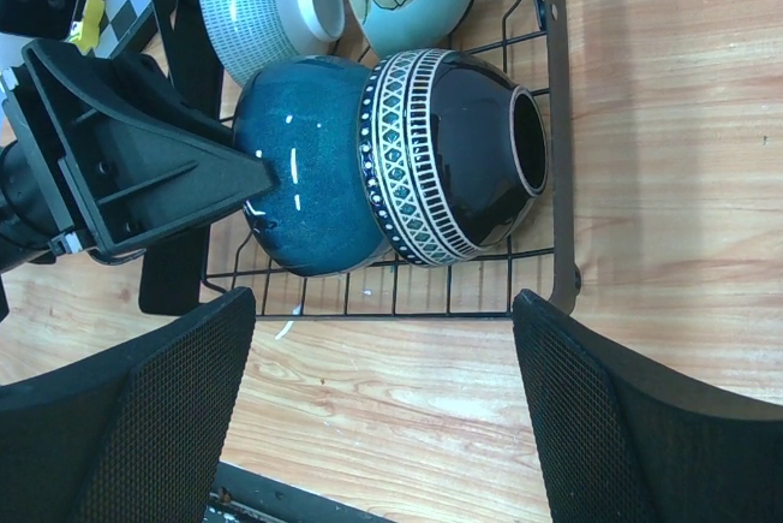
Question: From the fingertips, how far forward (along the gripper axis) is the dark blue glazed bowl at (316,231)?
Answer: 76 millimeters

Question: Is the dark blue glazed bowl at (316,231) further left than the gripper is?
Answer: yes

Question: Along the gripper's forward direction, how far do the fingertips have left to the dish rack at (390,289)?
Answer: 111 millimeters

